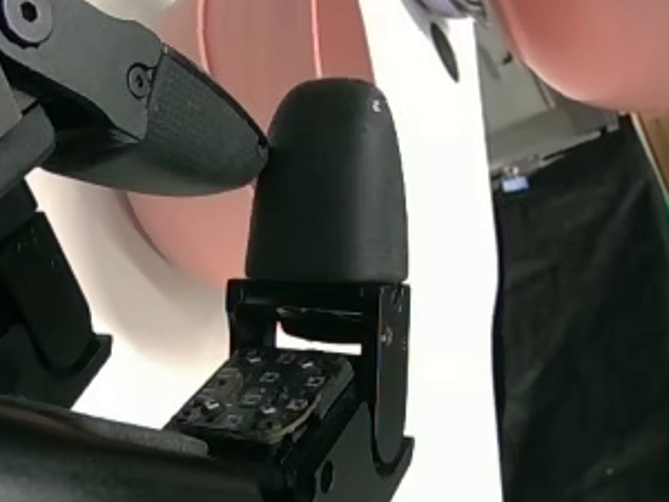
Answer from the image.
Of point (221, 34) and point (393, 72), the camera is closer to point (221, 34).
Of point (433, 476) and point (587, 371), the camera is closer to point (433, 476).
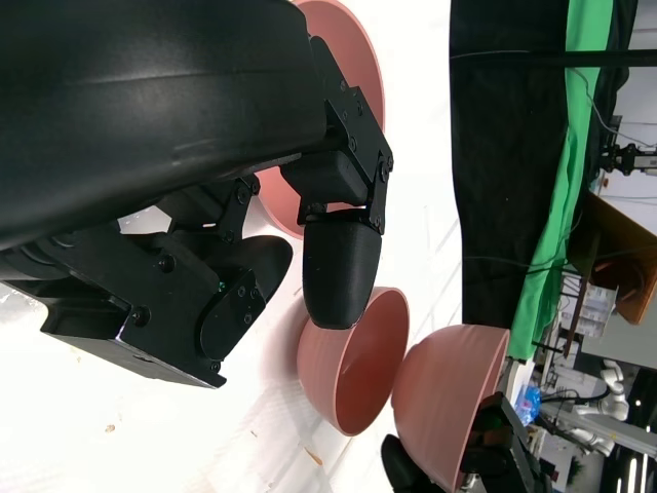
Of point (625, 133) and point (552, 214), the camera is closer to point (552, 214).
Of point (199, 41) and point (239, 404), the camera is closer to point (199, 41).
